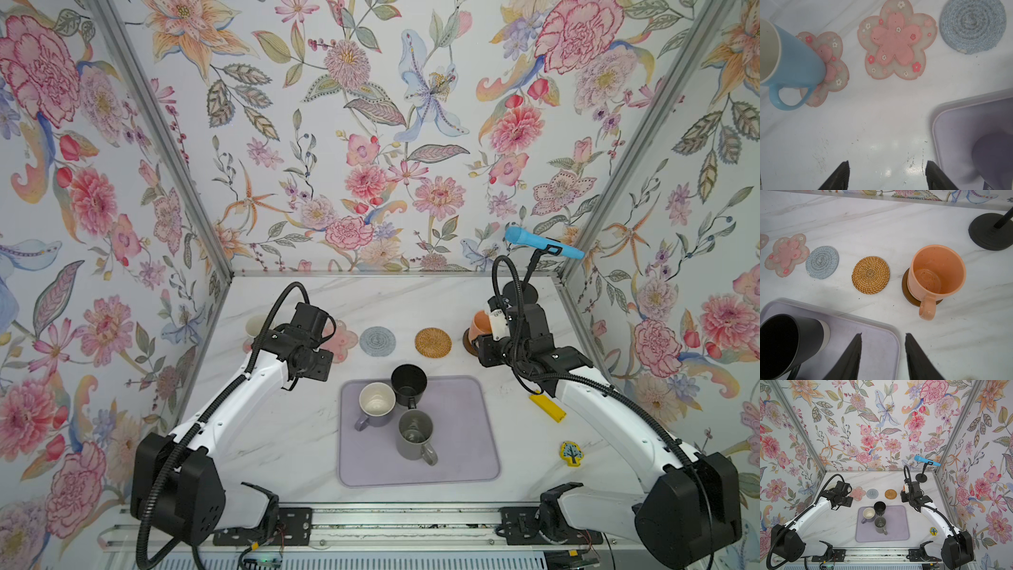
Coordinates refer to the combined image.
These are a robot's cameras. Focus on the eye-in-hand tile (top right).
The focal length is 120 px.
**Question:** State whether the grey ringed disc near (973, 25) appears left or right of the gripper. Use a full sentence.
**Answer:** In the photo, the grey ringed disc near (973, 25) is found to the right of the gripper.

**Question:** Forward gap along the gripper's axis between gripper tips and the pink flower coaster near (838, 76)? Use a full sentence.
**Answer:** Along the tool axis, the pink flower coaster near (838, 76) sits beyond the tool tip by 18.2 cm.

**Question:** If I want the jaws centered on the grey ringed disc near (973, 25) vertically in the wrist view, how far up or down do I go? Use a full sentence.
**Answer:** The TCP, moving up or down in the tool frame to center on the grey ringed disc near (973, 25), needs to go 10.7 cm up.

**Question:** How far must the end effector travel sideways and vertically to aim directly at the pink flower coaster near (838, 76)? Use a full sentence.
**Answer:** Relative to where the gripper currently aims, the pink flower coaster near (838, 76) lies 10.5 cm left and 2.2 cm up.

